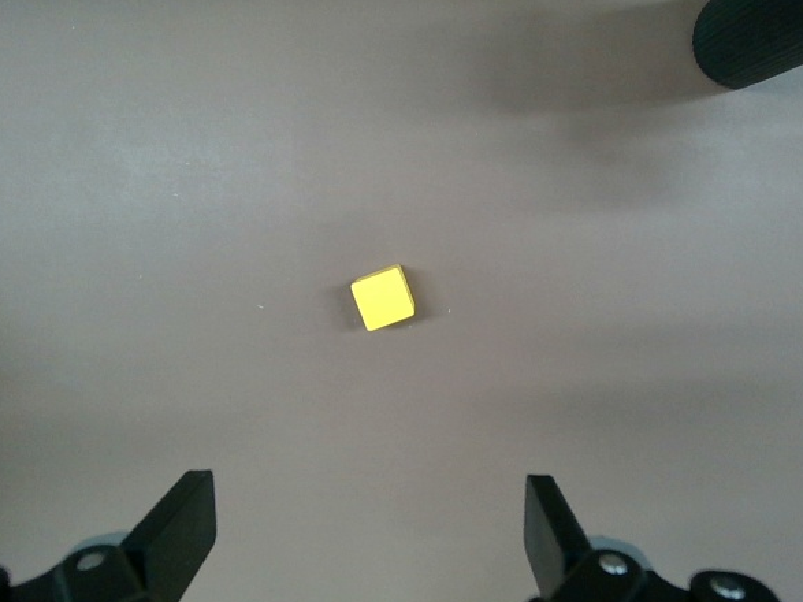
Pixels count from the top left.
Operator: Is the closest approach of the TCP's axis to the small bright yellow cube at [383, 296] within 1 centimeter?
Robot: Nope
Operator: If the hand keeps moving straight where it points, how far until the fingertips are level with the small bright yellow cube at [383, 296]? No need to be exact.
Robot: Around 34 centimeters
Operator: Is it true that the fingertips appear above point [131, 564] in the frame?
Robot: Yep
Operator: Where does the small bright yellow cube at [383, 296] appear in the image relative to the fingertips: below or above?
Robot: Above
